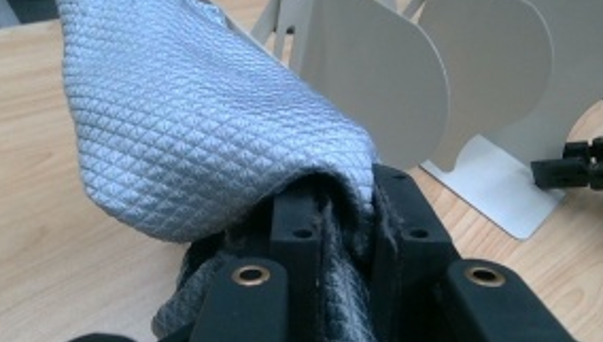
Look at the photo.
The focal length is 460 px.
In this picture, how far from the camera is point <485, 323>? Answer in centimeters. about 6.0 cm
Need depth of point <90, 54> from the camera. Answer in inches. about 4.3 in
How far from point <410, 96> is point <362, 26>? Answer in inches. about 1.7 in
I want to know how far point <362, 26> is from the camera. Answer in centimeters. about 22.9 cm
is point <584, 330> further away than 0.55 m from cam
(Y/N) N
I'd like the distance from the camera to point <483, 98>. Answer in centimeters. about 30.1 cm
